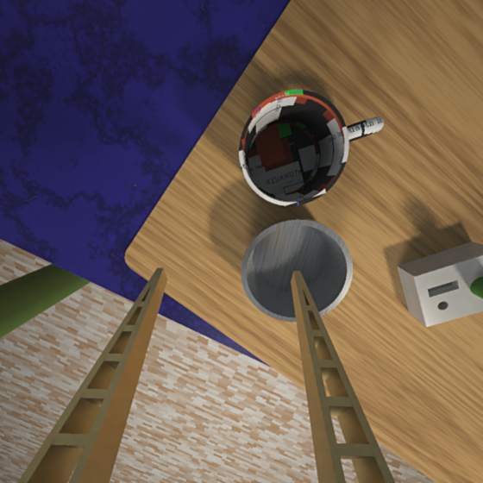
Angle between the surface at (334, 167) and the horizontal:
89°
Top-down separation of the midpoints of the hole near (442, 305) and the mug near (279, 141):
20.8 cm
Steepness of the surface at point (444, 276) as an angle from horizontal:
0°
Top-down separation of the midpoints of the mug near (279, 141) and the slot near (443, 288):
19.3 cm
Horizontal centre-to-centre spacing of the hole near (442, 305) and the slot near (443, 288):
1.8 cm
